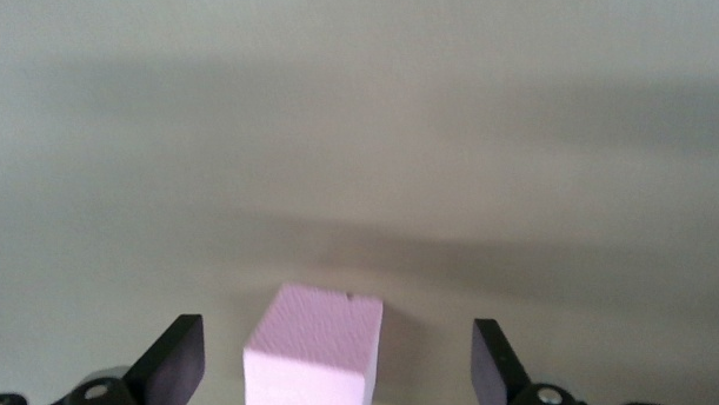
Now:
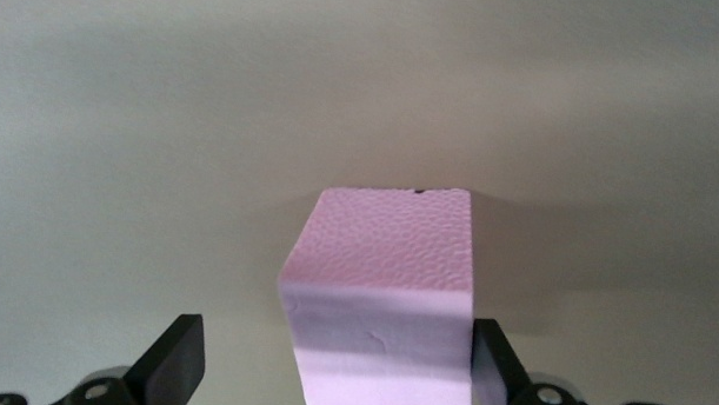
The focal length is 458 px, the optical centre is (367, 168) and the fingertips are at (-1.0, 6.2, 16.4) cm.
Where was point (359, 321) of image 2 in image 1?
[293, 386]
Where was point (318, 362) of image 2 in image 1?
out of view
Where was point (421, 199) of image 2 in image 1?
[349, 302]
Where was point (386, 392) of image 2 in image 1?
out of view
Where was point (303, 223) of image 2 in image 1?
[265, 307]
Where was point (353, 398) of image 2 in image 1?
out of view
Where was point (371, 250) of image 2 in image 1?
[308, 336]
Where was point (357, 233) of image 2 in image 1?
[301, 322]
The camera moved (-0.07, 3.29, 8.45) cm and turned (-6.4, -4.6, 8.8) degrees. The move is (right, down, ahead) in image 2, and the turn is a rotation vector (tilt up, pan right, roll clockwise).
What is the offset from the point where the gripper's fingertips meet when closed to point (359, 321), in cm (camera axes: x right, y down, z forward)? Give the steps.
Same point in image 1: (293, 386)
Lens distortion: small
Corrected for the turn = (293, 386) rotated by (6.4, 4.6, -8.8) degrees = (361, 331)
Shift in y = 331 - 321 = 10 px
Pixels from centre = 331 - 168 = 163 px
Depth = (focal length × move down - pixels from centre × move ahead) / shift = (458 × 3.29 - 163 × 8.45) / 10 = (1506.82 - 1377.35) / 10 = 129.47 / 10 = 12.9 cm
Right of the camera = (x - centre x) × depth / focal length = (359 - 367) × 12.9 / 458 = -0.2 cm
Down from the camera = (y - centre y) × depth / focal length = (321 - 168) × 12.9 / 458 = 4.3 cm
From the fingertips = (right, down, depth) - fingertips = (-0.2, 4.3, 12.9) - (-1.0, 6.2, 16.4) = (0.8, -1.9, -3.5) cm
If I closed now, would that point be between the fingertips? no
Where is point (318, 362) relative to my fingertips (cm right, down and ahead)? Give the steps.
Same point in image 1: out of view, so can't triangulate
Depth ≈ 15.0 cm
Right of the camera = (x - centre x) × depth / focal length = (318 - 367) × 15.0 / 458 = -1.6 cm
Down from the camera = (y - centre y) × depth / focal length = (362 - 168) × 15.0 / 458 = 6.4 cm
From the fingertips = (right, down, depth) - fingertips = (-1.6, 6.4, 15.0) - (-1.0, 6.2, 16.4) = (-0.6, 0.2, -1.4) cm
If I closed now, would that point be between the fingertips? yes
